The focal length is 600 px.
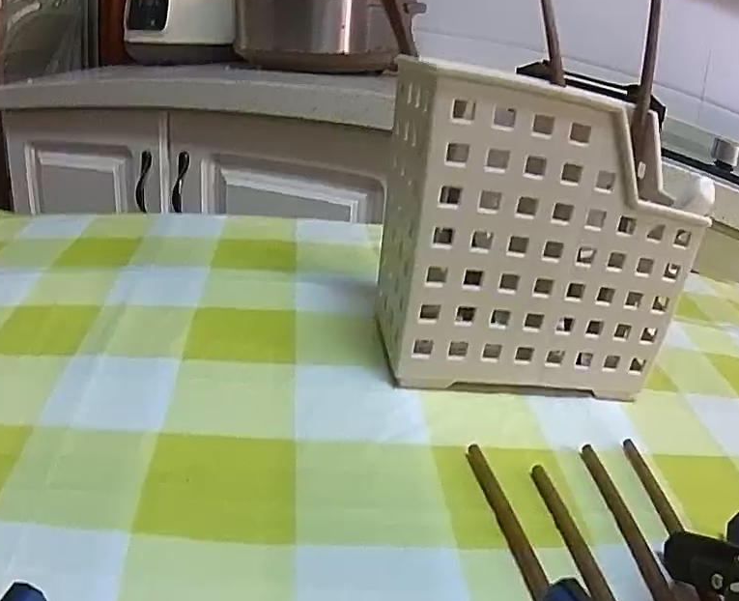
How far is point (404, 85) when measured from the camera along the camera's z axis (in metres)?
0.268

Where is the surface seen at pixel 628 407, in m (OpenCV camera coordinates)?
(0.140, 0.051, 0.295)

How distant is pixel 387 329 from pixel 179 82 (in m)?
0.576

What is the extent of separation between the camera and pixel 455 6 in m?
1.106

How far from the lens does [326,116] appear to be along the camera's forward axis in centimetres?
66.8

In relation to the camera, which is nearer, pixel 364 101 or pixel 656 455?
pixel 656 455

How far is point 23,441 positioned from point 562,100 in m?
0.259

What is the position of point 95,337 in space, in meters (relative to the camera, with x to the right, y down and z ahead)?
(-0.143, 0.016, 0.290)

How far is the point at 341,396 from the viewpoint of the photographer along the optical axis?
268 millimetres

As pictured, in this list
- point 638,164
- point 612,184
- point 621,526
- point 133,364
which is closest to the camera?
point 621,526

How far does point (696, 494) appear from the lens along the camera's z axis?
23.8 cm

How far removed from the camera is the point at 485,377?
0.282 m

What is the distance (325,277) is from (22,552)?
26.0 cm

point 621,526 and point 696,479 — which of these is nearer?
point 621,526

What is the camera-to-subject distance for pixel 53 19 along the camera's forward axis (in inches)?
44.49

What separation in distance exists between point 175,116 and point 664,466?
2.372 ft

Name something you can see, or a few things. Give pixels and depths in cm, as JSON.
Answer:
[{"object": "chopsticks", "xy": [511, 522], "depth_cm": 20.4}, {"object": "basket", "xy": [530, 251], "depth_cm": 25.3}]

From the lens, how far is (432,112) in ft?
0.733
